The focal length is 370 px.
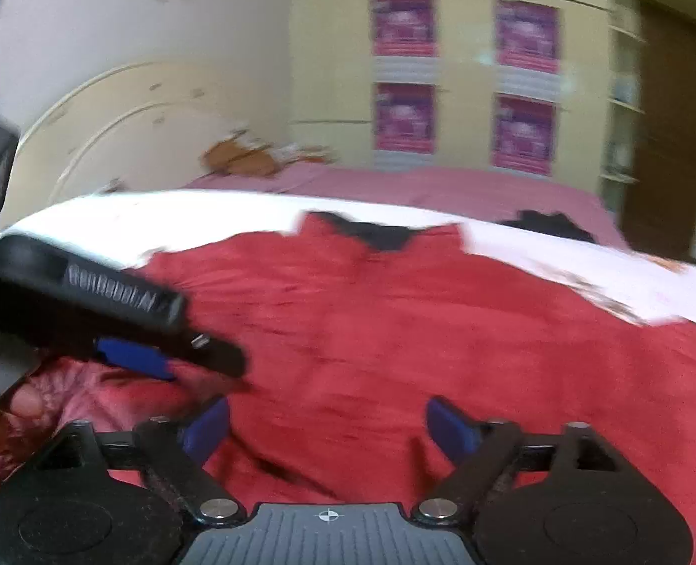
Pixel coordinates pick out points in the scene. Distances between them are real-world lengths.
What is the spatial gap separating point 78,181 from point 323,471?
56.86 inches

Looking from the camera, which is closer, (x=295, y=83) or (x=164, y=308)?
(x=164, y=308)

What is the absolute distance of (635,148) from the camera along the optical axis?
1966 millimetres

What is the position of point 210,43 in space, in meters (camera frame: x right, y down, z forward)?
(-0.697, -1.275, 1.604)

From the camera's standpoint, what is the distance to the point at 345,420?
0.697ft

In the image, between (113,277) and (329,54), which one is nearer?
(113,277)

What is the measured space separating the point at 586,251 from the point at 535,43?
2055mm

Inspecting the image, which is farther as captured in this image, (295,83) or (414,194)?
(295,83)

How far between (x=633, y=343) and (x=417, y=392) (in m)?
0.20

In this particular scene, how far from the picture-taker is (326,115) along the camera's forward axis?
7.925 feet

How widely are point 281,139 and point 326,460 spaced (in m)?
2.48

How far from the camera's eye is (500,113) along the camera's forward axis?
2007mm

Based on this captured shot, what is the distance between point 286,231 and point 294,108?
2.35 metres

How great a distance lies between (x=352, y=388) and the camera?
0.23 metres

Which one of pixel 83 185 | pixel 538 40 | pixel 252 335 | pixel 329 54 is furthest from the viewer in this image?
pixel 329 54

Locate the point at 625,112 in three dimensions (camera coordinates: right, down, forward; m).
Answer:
(1.904, -1.212, 1.880)

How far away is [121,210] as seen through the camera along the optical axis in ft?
1.84

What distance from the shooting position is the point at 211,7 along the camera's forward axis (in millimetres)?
1510

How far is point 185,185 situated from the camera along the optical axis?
1667 mm

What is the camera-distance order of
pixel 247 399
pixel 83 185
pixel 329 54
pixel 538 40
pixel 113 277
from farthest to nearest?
pixel 329 54 > pixel 538 40 > pixel 83 185 > pixel 247 399 > pixel 113 277

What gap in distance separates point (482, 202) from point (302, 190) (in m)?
0.79

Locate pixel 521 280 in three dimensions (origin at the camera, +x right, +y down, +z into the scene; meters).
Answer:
(0.164, -0.004, 0.331)

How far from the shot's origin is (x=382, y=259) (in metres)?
0.37
